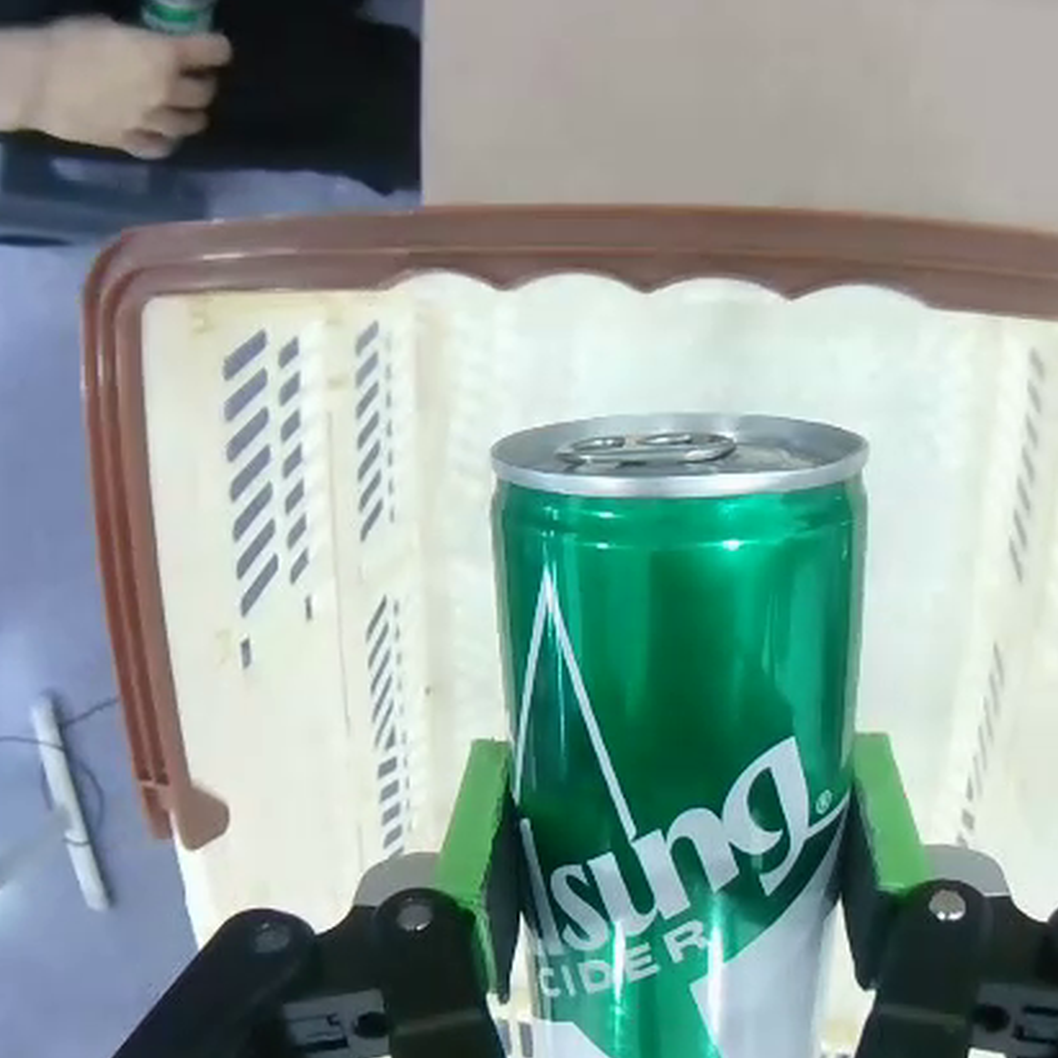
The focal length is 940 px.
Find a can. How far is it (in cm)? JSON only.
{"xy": [675, 549], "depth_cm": 10.6}
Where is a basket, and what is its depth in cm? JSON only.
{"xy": [302, 382], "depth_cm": 27.9}
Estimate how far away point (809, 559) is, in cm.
11.0
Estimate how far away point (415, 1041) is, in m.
0.082
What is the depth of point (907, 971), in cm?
8.9
